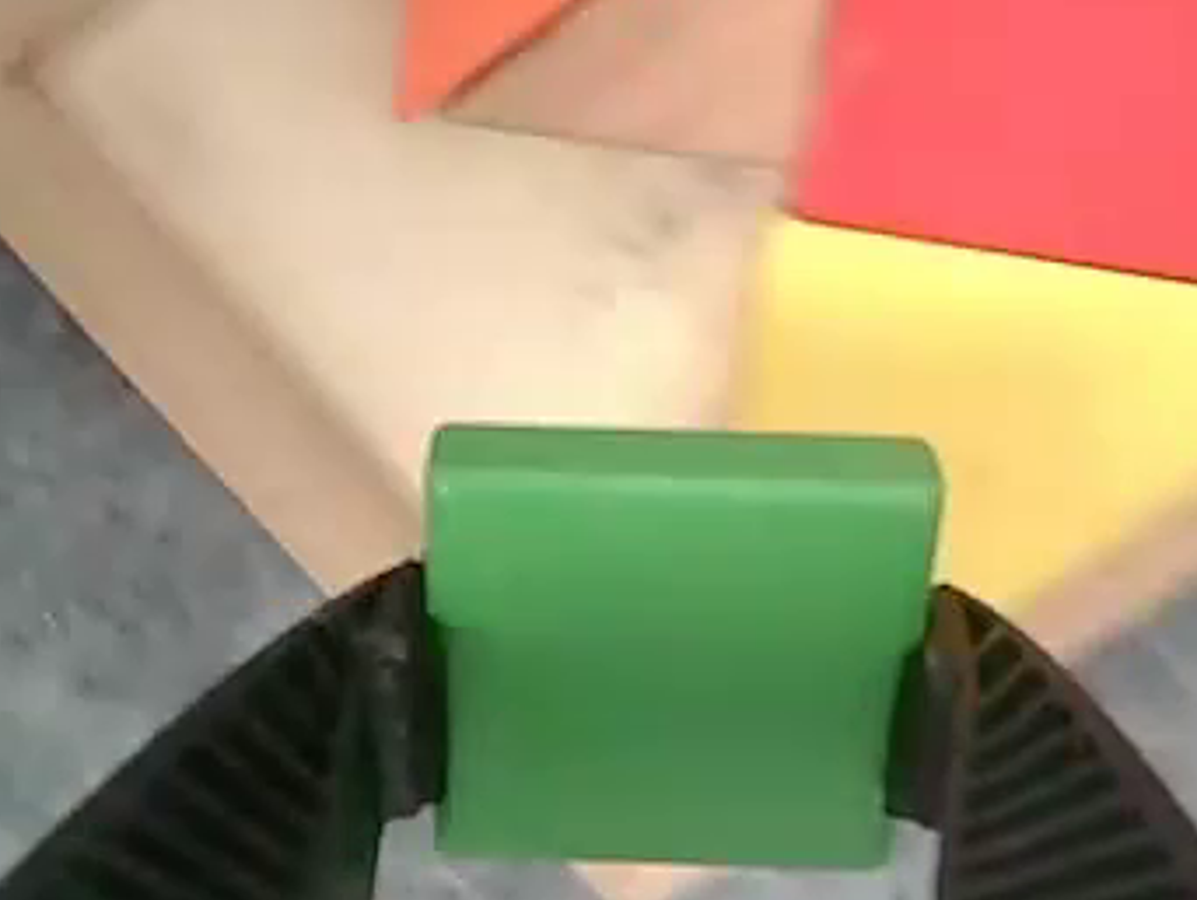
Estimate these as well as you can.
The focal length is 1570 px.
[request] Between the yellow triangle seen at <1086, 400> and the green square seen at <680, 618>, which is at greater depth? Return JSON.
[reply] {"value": "yellow triangle"}
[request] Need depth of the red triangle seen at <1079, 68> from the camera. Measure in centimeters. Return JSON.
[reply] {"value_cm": 14.7}
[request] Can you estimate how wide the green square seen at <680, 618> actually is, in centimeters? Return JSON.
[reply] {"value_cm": 3.5}
